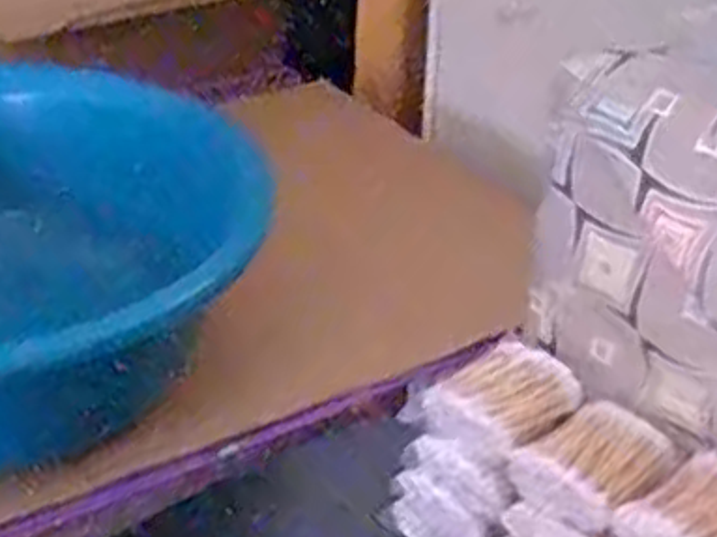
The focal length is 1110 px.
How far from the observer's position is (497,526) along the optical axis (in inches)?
22.93

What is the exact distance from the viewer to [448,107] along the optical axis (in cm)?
104.9

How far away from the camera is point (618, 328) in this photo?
22.82 inches

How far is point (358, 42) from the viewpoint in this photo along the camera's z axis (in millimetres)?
1161

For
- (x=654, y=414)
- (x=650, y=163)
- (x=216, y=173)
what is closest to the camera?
(x=650, y=163)

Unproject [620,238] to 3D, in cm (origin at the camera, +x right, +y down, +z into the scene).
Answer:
(12.9, -1.5, 55.1)

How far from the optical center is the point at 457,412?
1.934 feet

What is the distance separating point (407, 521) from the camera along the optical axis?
628 mm

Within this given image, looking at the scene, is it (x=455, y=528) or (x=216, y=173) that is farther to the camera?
(x=216, y=173)

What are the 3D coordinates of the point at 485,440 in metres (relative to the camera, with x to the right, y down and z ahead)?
(0.066, 0.089, 0.579)

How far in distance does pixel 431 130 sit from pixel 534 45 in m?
0.125

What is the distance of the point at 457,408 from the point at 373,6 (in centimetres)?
70.1

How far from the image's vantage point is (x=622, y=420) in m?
0.586

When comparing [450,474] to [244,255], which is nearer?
[450,474]

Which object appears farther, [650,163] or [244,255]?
[244,255]

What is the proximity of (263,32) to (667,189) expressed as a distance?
2.407 feet

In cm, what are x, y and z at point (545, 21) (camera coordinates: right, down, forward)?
(17.4, -23.0, 103.6)

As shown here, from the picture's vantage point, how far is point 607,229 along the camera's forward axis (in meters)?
0.556

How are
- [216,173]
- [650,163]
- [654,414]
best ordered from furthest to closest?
[216,173], [654,414], [650,163]

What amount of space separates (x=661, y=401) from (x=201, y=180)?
476 mm

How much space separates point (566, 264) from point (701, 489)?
0.133 m

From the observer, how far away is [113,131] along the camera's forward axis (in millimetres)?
844

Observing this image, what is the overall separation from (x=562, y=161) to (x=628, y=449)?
15.0cm
